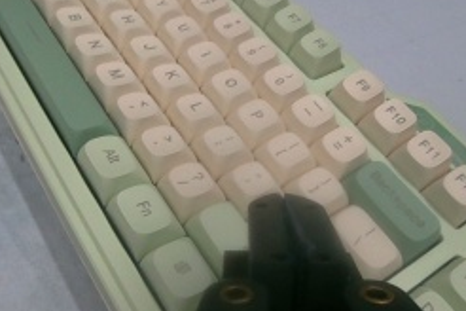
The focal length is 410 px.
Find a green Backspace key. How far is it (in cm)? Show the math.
Location: (393, 207)
Endpoints: (359, 167), (428, 250)
Size in pixels = √((428 - 359)² + (250 - 167)²) = 108 px
Actual size ≈ 3.7 cm
Depth = focal length × actual size / size in pixels = 410 × 3.7 / 108 = 14.0 cm
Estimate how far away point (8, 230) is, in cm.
14.7
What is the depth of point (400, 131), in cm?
15.6
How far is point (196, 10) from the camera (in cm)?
18.3
